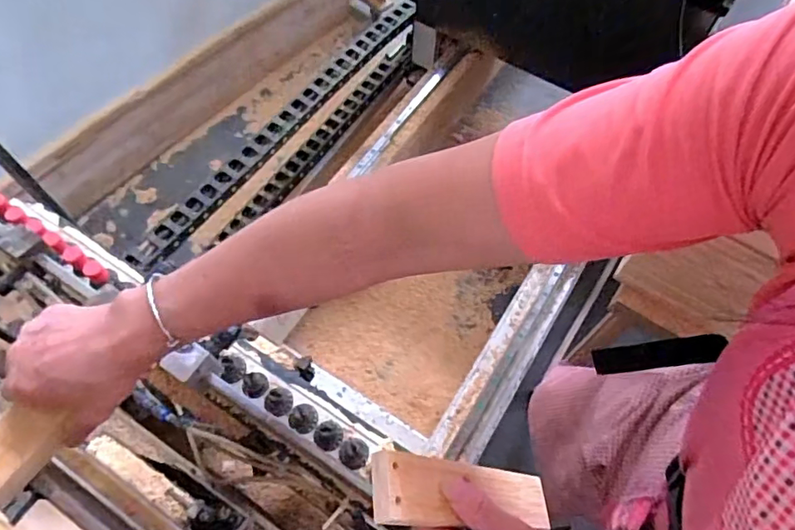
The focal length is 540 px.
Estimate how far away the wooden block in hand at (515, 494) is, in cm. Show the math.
Endpoints: (371, 485), (546, 504)
Real size ≈ 12.8 cm
Size in pixels = √((546 - 371)² + (504 - 485)²) = 176 px
Distance from the camera = focal length · real size / size in pixels = 540 · 12.8 / 176 = 39.3 cm
